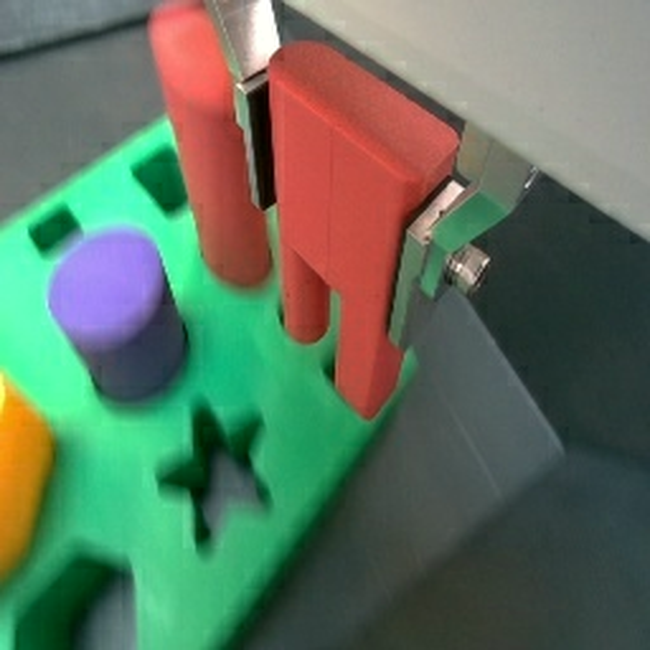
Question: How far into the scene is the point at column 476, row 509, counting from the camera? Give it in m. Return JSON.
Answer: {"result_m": 0.242}

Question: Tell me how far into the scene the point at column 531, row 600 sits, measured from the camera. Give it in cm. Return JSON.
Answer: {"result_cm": 18.5}

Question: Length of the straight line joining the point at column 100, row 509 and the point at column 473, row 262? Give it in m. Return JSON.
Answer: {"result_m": 0.180}

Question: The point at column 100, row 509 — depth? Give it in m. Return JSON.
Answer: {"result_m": 0.183}

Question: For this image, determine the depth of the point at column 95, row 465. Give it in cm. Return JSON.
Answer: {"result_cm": 19.1}

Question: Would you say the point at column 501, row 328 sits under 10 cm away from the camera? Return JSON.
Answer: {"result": false}

